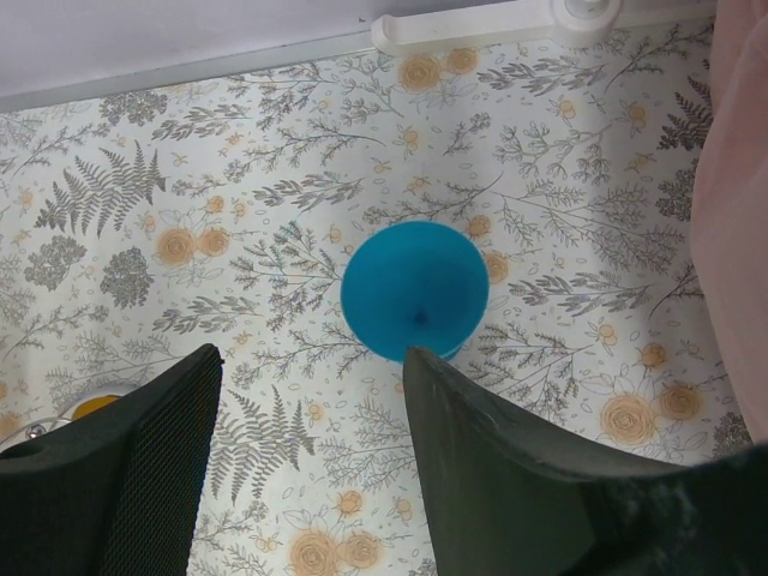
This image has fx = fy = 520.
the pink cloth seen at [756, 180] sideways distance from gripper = right 192 mm
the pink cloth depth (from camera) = 222 mm
